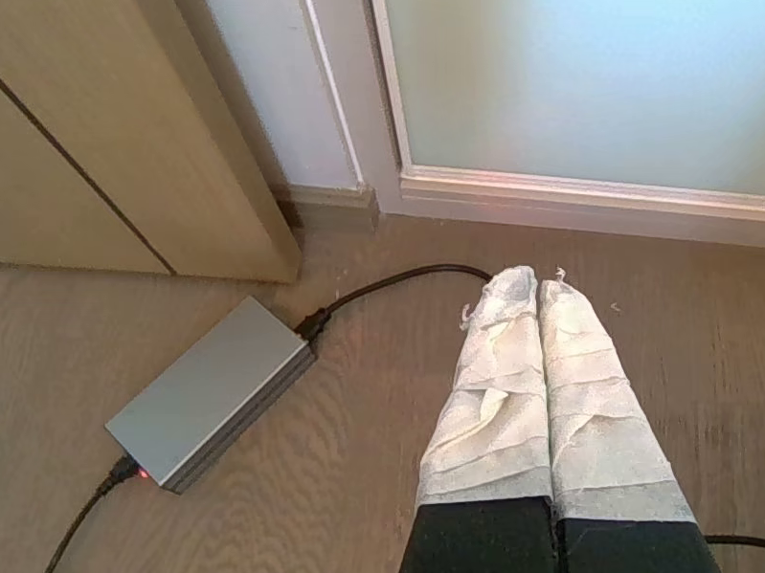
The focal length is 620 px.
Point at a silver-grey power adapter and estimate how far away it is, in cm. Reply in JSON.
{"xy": [179, 423], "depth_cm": 68.9}
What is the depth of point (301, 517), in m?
0.697
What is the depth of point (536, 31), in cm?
58.7
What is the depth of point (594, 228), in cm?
85.3
